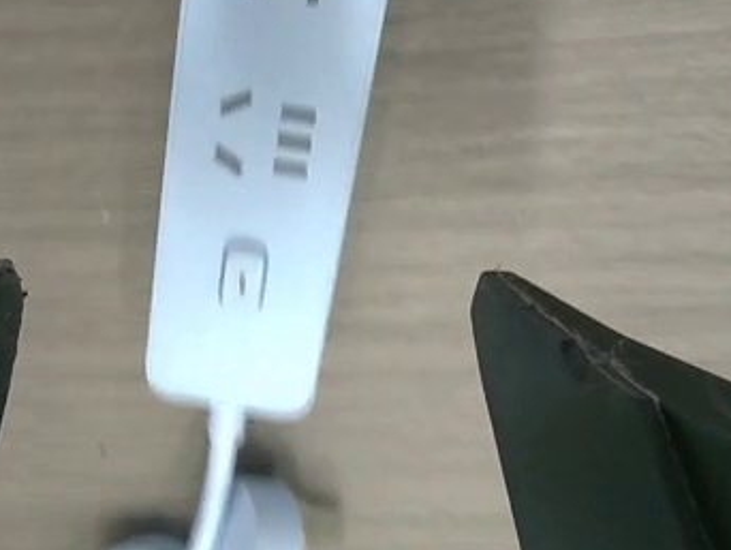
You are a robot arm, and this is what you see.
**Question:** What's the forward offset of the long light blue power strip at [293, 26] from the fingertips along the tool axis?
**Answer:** The approach depth from the fingertips to the long light blue power strip at [293, 26] is about 6.2 centimetres.

